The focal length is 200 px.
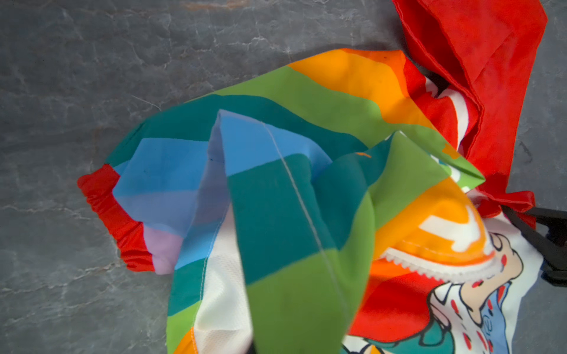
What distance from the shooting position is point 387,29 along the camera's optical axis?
22.1 centimetres

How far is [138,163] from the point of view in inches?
5.19

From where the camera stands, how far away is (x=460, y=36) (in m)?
0.200

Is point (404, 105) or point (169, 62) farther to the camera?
point (404, 105)

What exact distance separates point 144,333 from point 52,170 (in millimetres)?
130

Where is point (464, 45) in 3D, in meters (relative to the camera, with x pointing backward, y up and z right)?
(-0.201, 0.122, 0.180)

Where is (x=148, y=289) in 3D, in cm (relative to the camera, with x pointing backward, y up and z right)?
(-15.5, -8.4, -10.7)

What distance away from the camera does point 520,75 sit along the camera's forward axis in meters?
0.249

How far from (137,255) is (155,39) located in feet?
0.492

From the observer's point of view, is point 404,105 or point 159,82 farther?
point 404,105

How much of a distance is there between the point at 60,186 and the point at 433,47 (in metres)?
0.351

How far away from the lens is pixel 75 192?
141mm

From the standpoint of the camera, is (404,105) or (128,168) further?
(404,105)

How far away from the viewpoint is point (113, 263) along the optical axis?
0.484 feet

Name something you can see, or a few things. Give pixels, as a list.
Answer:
- zipper (436, 269)

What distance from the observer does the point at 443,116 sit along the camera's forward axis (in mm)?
198

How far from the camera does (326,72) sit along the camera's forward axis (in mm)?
183

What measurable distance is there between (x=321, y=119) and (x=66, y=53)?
192mm
